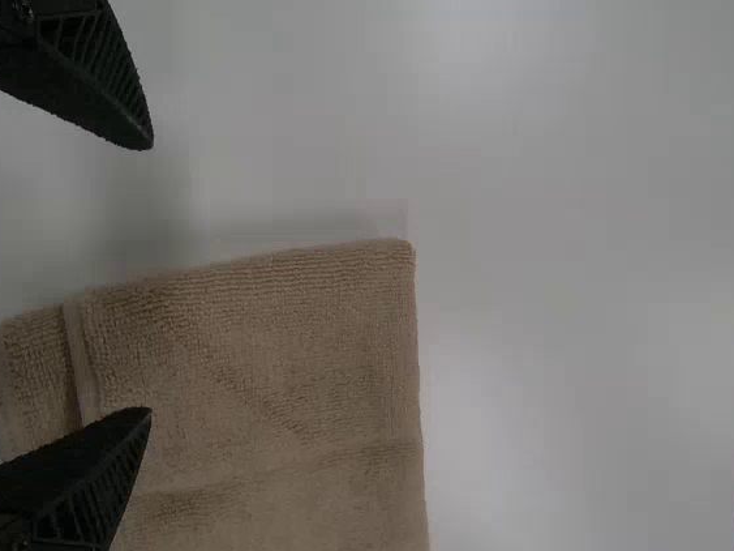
**Can you tell me whether point [652, 310] or point [282, 129] is closer to the camera? Reply in plain English.**
Point [282, 129], by the look of it.

**camera to point [82, 210] distance pls
Use cm. Reply in plain English.**
It's about 23.5 cm away.

**How much distance separates the camera from point [193, 401], in cm? Reply in plain English.**
Roughly 26.0 cm from the viewpoint.

**Work out how far point [456, 278] is from the camera's viewpoint. Use cm. Reply in plain English.**
I'd say 30.3 cm.

**What distance is point [456, 93] from the camera at, in cm? Reply in plain English.**
Roughly 28.4 cm from the viewpoint.

**Along the viewing direction, how far away is point [597, 22], in cm? Reply in plain English.**
About 32.7 cm.

